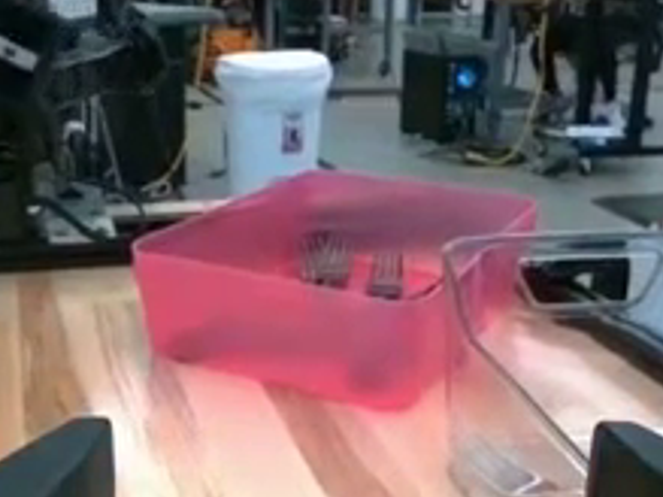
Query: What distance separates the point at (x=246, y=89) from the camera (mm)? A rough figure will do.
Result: 3920 mm
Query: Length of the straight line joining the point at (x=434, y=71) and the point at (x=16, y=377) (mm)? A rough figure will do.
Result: 4662 mm
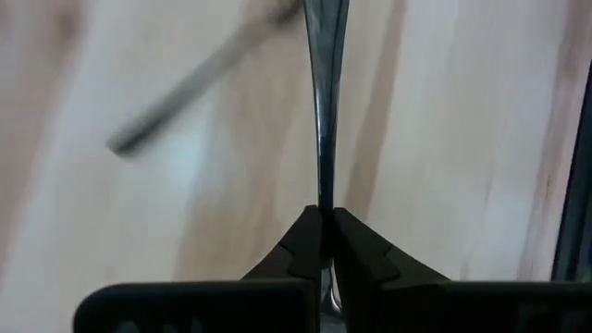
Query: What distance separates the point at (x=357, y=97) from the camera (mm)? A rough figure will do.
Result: 182 mm
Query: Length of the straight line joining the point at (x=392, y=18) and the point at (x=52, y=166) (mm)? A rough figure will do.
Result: 220 mm
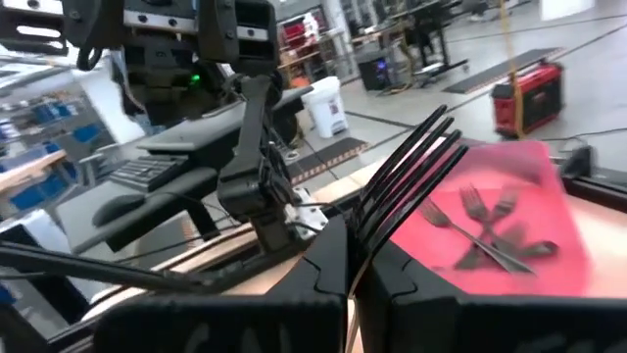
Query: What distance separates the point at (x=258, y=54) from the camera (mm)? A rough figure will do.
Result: 280 mm
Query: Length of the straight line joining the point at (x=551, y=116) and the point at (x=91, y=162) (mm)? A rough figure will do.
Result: 4556 mm
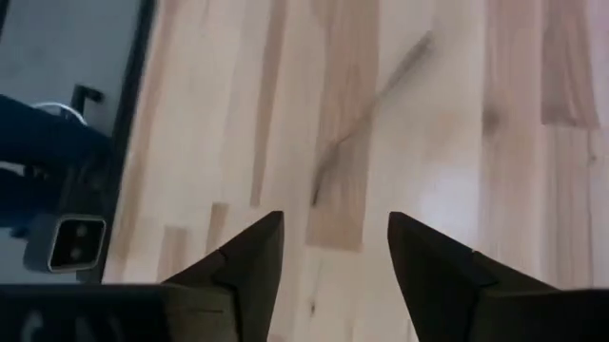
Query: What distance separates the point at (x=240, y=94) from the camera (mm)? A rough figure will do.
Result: 287 mm
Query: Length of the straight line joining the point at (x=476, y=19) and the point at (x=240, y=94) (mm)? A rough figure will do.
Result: 216 mm
